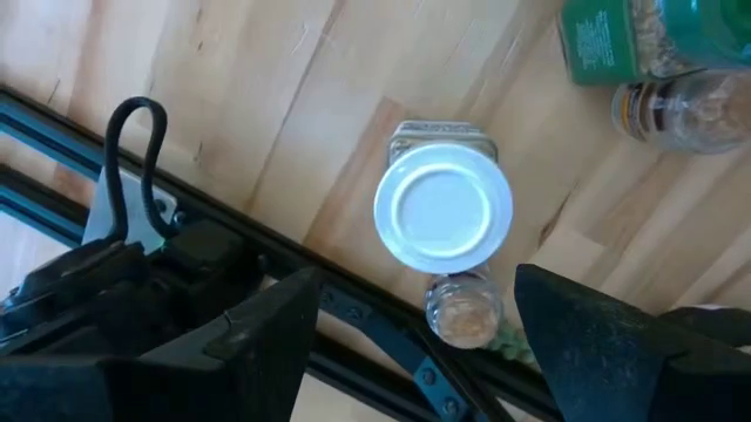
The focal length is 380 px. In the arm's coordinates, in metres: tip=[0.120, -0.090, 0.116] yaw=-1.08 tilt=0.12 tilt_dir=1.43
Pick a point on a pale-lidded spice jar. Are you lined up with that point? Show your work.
Pale-lidded spice jar: at (687, 113)
Spot straight below the gripper: (416, 189)
Offset right in the picture ≈ 0.106 m
Offset up in the picture ≈ 0.045 m
Picture right, in the arm's axes = (cos(yaw), sin(yaw)) = (cos(-1.08), sin(-1.08)) = (0.471, -0.882)
Picture up, in the arm's axes = (-sin(yaw), cos(yaw)) = (0.882, 0.471)
Move = offset right × picture right + offset up × picture up = 0.106 × (0.471, -0.882) + 0.045 × (0.882, 0.471) = (0.090, -0.072) m
Goal = tip + move = (0.120, -0.090) + (0.090, -0.072) = (0.210, -0.162) m
Length of the move = √(0.090² + (-0.072)²) = 0.115 m
Lined up (within 0.02 m)? 0.115 ≥ 0.02, so no
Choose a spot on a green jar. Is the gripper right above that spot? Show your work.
Green jar: at (635, 40)
Spot straight below the gripper: (416, 189)
Offset right in the picture ≈ 0.079 m
Offset up in the picture ≈ 0.071 m
Picture right, in the arm's axes = (cos(yaw), sin(yaw)) = (cos(-1.08), sin(-1.08)) = (0.471, -0.882)
Picture up, in the arm's axes = (-sin(yaw), cos(yaw)) = (0.882, 0.471)
Move = offset right × picture right + offset up × picture up = 0.079 × (0.471, -0.882) + 0.071 × (0.882, 0.471) = (0.100, -0.036) m
Goal = tip + move = (0.120, -0.090) + (0.100, -0.036) = (0.220, -0.126) m
Length of the move = √(0.100² + (-0.036)²) = 0.106 m
Lined up (within 0.02 m)? 0.106 ≥ 0.02, so no
